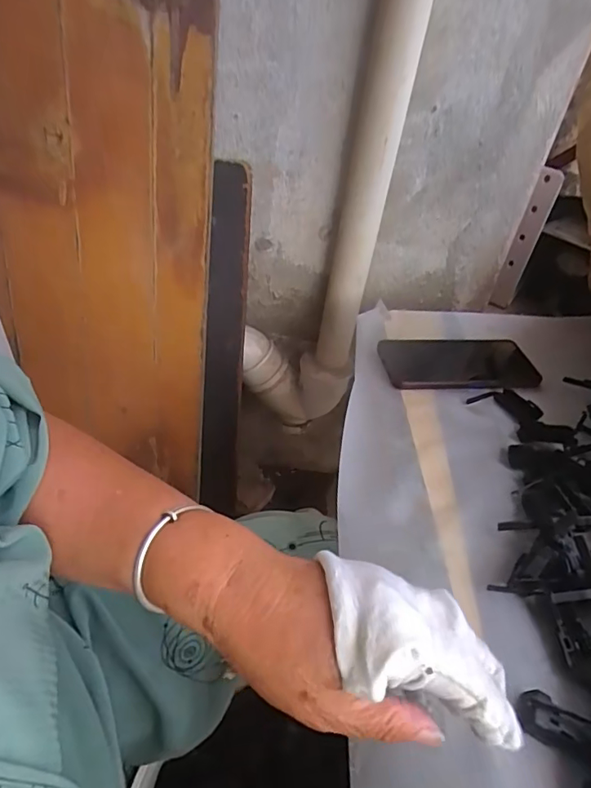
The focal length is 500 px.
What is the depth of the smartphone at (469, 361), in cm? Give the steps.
Edge pixels: (382, 364), (533, 364)
Actual size across the view ≈ 16.4 cm
Size in pixels = 533 - 382 = 151 px
Distance from the camera = focal length × actual size / size in pixels = 500 × 16.4 / 151 = 54.3 cm
